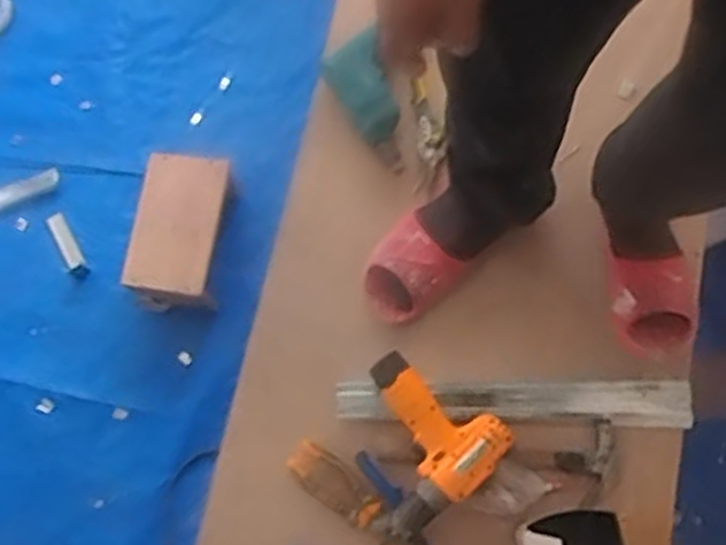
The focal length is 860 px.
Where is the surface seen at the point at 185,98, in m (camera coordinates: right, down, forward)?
(-0.401, -0.394, 1.943)

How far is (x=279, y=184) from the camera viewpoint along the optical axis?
6.287ft

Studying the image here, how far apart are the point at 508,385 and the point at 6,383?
1.13 m

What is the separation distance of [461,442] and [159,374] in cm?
91.3

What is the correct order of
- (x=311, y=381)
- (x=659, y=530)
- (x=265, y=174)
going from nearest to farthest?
(x=659, y=530) < (x=311, y=381) < (x=265, y=174)

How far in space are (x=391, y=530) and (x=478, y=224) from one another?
1.350ft

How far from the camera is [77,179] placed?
1.91m

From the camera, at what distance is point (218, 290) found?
6.042 feet

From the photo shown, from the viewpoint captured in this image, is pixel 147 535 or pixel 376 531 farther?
pixel 147 535

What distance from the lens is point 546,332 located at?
3.794ft

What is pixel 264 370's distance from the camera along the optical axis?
1.20 metres

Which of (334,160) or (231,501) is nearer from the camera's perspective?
(231,501)

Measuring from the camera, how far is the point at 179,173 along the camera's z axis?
1.76 metres

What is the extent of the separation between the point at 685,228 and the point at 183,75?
122.8cm

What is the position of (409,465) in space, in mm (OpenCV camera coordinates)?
(59, 245, 1106)

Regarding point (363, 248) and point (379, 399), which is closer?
point (379, 399)

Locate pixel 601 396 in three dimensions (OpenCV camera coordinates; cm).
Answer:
(31.3, 16.2, 114.1)

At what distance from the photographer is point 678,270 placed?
1127 millimetres

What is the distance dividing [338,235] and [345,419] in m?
0.27

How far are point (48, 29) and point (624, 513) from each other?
65.58 inches

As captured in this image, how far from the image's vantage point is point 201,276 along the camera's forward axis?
1.68m

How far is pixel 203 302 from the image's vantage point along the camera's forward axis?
1.88 meters

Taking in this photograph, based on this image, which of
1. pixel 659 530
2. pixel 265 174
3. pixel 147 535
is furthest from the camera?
pixel 265 174
